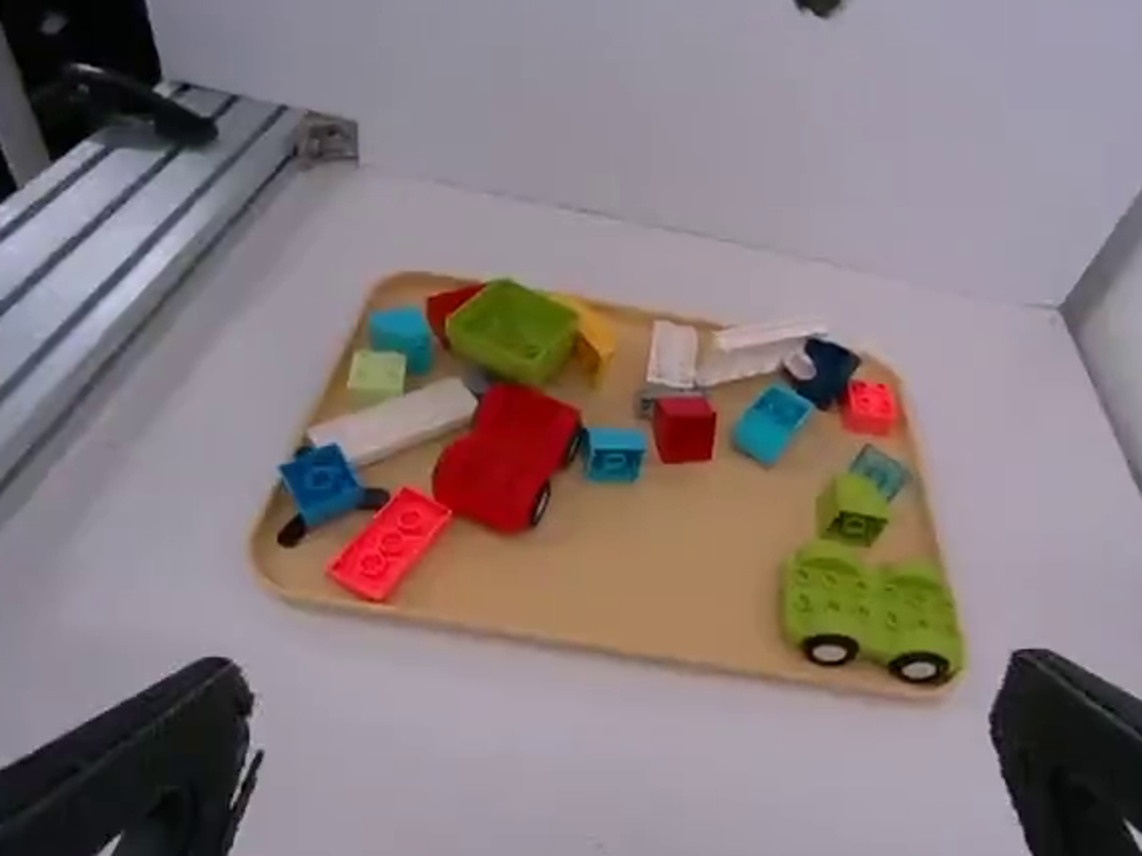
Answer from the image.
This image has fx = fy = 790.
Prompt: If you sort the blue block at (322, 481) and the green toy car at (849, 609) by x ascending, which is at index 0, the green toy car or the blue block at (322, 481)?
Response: The blue block

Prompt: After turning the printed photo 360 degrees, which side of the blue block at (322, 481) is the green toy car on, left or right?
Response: Right

